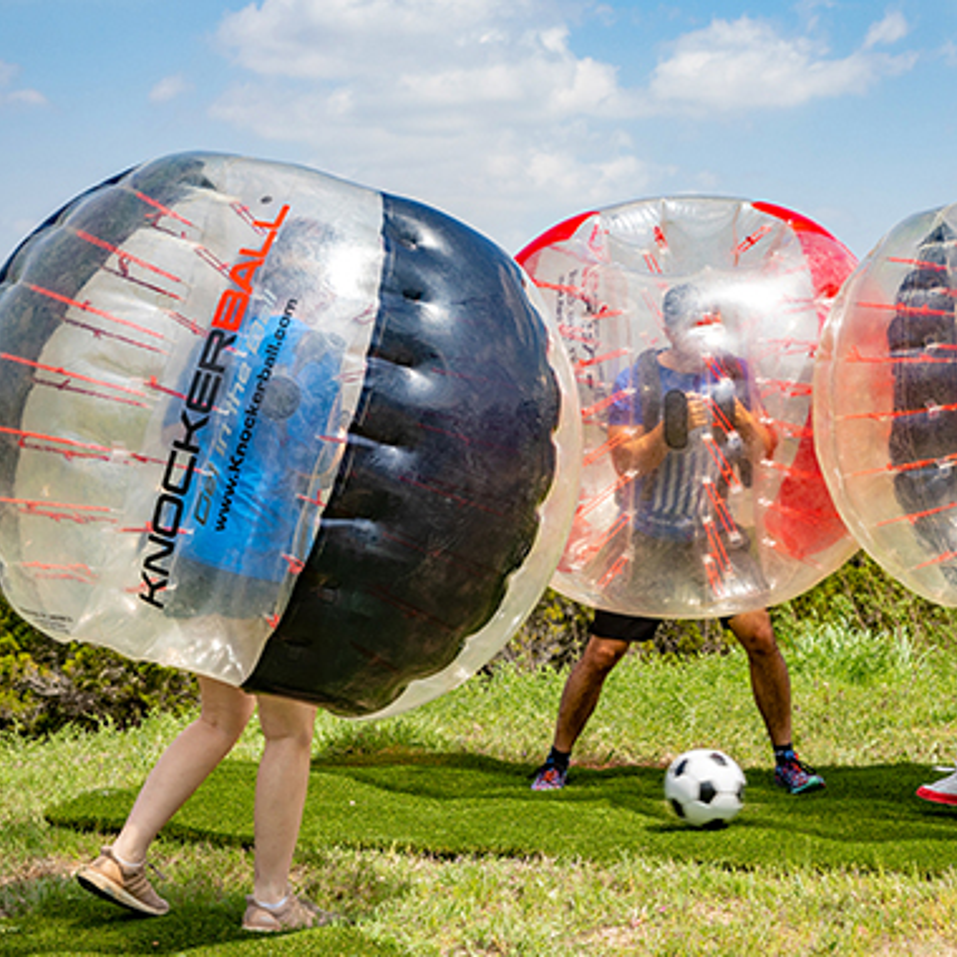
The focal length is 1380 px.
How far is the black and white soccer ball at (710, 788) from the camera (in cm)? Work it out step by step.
Opposite edges: (663, 783), (746, 783)
True size ≈ 28.4 cm
Size in the image = 746 - 663 = 83 px
Distance = focal length * true size / size in the image = 1380 * 28.4 / 83 = 472.2 cm
